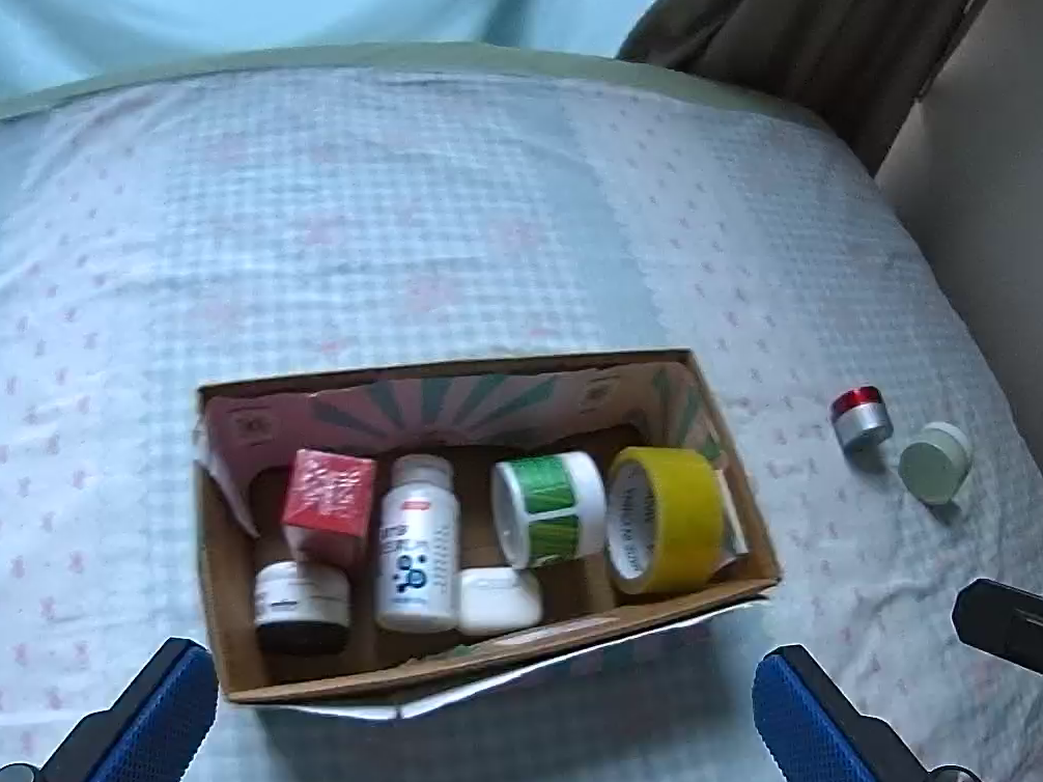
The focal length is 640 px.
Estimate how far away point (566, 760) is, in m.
0.37
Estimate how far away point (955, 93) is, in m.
0.69
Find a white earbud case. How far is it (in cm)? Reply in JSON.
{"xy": [498, 599], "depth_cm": 39.3}
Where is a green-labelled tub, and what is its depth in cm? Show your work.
Position in the image: (550, 511)
Edges: (540, 455), (558, 562)
Size in the image = sqrt((558 - 540)^2 + (562 - 455)^2) = 109 px
Real size ≈ 6.6 cm
Distance from the camera = focal length * real size / size in the image = 640 * 6.6 / 109 = 38.8 cm
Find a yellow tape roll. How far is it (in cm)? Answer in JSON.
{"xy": [669, 522], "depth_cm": 36.0}
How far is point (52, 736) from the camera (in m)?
0.31
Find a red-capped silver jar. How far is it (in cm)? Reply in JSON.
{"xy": [861, 420], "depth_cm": 49.7}
